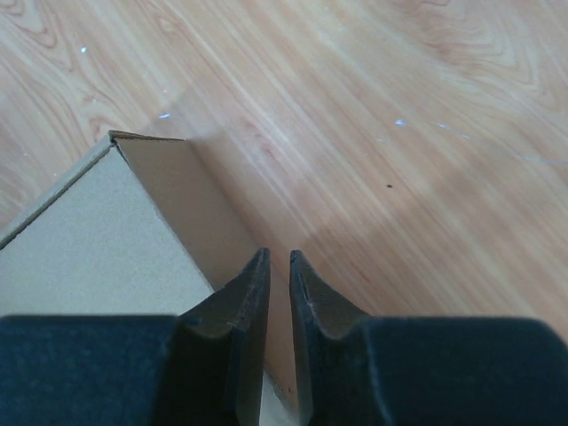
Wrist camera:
Please report the distance between the lens and the spot at pixel (62, 59). Use millimetres. Return JSON. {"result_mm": 203}
Please report the distance between the lens and the spot at pixel (453, 249). Use millimetres. Return JSON. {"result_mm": 168}
Please report the distance between the lens and the spot at pixel (561, 147). Use millimetres. Return JSON. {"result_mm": 151}
Please report the distance between the lens and the spot at pixel (262, 62). Use millimetres. Return JSON. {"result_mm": 176}
Please report the distance between the lens and the spot at pixel (510, 195). Use millimetres. Return JSON. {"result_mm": 158}
